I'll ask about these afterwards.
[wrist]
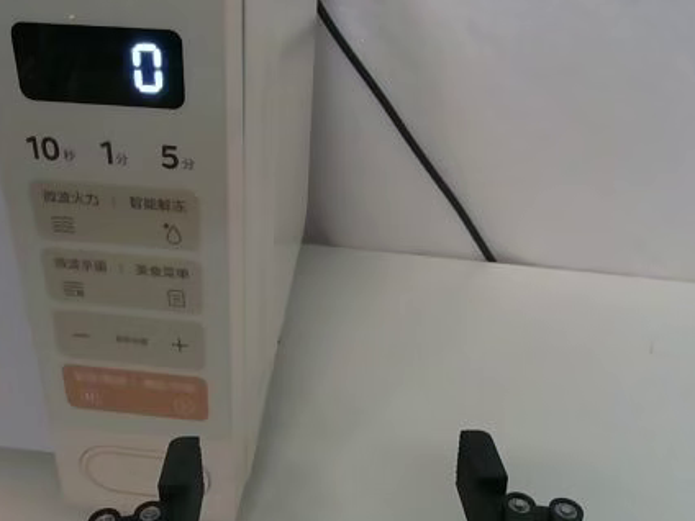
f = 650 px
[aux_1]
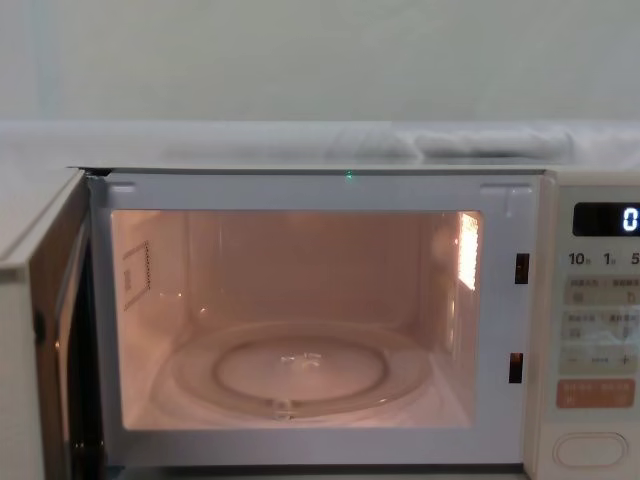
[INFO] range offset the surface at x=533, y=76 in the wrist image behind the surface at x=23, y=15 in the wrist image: 28.5 centimetres
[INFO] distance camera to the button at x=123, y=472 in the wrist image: 27.6 centimetres
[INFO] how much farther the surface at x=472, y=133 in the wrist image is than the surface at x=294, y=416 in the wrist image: 11.6 centimetres
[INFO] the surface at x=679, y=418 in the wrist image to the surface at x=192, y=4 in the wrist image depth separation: 22.6 centimetres
